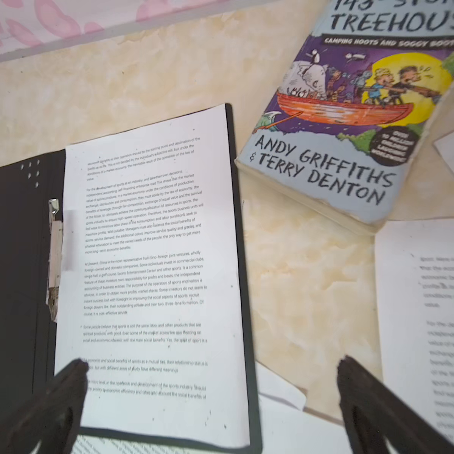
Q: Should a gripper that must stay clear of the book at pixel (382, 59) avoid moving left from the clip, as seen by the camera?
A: no
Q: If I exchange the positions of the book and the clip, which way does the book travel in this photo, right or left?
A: left
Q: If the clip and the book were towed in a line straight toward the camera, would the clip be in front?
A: no
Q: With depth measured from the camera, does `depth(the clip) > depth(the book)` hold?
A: yes
